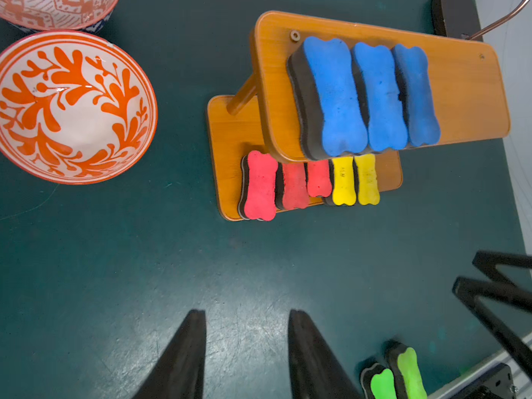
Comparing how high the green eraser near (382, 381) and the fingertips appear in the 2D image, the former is lower.
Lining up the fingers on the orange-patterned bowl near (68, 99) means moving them 160 mm to the left and 46 mm up.
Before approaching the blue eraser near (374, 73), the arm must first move 86 mm to the right and 71 mm up.
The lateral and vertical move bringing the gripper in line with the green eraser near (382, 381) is 171 mm to the right and 269 mm down.
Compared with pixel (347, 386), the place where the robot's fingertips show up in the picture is higher.
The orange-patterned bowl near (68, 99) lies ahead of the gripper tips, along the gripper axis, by 173 mm.
